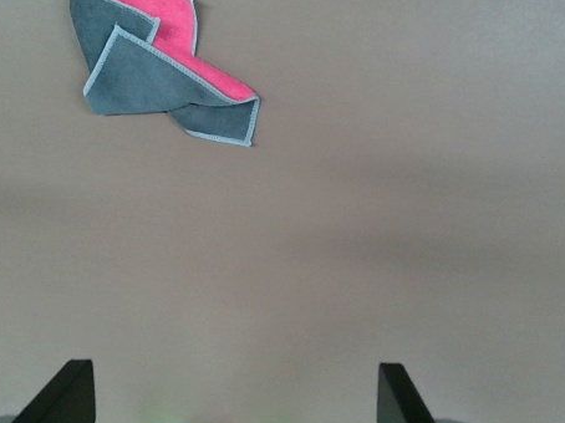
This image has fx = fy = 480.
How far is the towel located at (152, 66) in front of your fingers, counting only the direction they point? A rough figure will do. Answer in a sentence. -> The remaining forward travel before the fingers are even with the towel located at (152, 66) is 37 centimeters.
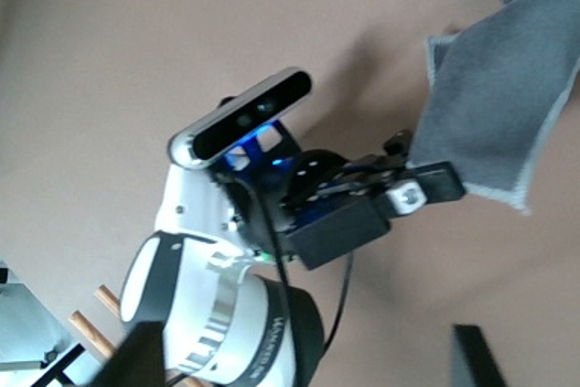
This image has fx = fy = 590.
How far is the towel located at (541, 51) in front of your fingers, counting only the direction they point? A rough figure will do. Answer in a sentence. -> The remaining forward travel before the fingers are even with the towel located at (541, 51) is 19 centimeters.
